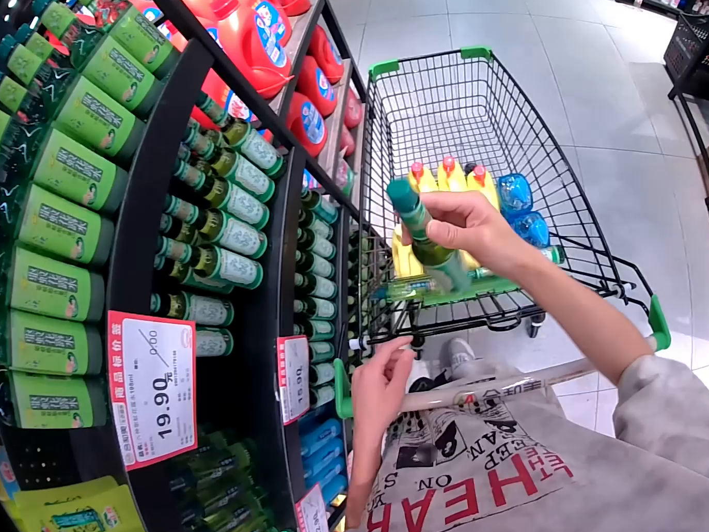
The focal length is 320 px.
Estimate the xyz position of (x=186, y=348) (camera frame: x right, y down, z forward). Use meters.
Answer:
(-0.176, 0.083, 0.285)

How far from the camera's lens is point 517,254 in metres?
0.268

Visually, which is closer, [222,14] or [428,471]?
[428,471]

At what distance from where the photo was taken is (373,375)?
0.382 metres

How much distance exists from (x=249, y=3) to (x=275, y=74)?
0.239 m

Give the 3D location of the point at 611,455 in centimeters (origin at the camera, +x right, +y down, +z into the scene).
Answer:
(19.8, 16.3, 16.0)

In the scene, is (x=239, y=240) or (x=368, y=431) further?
(x=239, y=240)

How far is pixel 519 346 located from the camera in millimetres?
1183

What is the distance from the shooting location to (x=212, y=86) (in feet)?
1.650

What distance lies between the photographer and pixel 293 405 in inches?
18.85

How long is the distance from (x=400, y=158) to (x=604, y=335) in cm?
86.0

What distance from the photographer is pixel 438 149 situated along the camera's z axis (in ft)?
3.122

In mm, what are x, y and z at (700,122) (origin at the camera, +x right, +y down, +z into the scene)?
(2091, -914, 894)

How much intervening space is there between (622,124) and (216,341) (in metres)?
2.072

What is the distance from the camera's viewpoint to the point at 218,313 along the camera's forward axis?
484 millimetres

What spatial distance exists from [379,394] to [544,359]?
117.4cm

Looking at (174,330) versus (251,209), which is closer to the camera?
(174,330)

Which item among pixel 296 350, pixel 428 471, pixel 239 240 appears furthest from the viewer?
pixel 296 350

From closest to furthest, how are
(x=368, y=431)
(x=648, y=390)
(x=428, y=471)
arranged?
1. (x=648, y=390)
2. (x=428, y=471)
3. (x=368, y=431)

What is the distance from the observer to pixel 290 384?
0.482 metres

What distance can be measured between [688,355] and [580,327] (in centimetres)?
154.7

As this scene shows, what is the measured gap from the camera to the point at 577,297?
0.266 metres

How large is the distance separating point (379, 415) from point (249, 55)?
76.4cm
